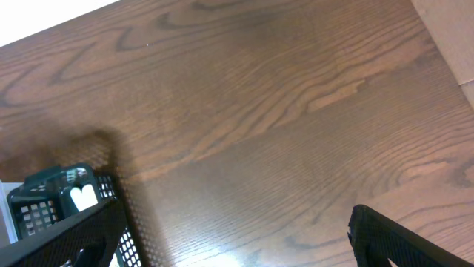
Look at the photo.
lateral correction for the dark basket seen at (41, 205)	left by 310 mm
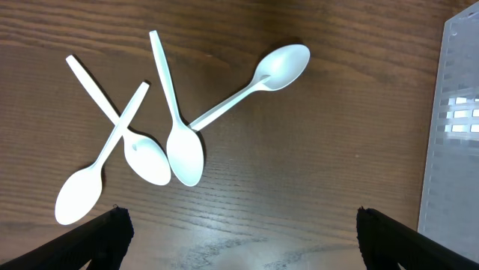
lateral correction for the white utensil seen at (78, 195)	left by 171 mm
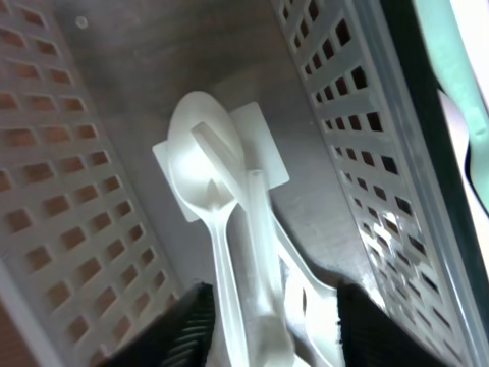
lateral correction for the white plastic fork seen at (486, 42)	right by 104 mm
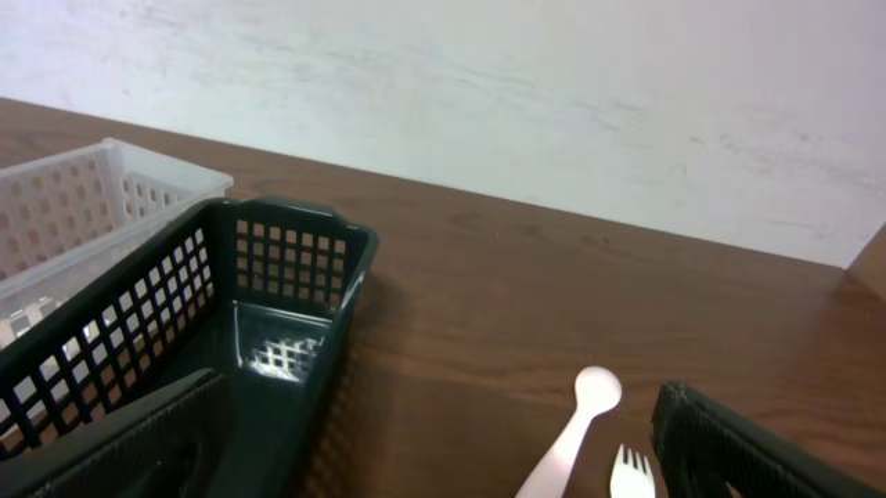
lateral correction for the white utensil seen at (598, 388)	right by 120 mm
